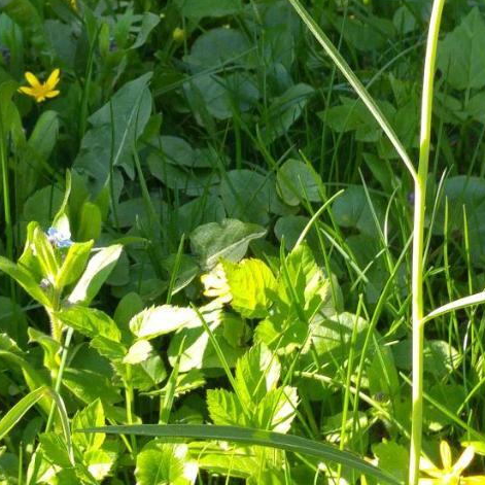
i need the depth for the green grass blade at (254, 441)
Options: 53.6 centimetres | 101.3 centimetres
53.6 centimetres
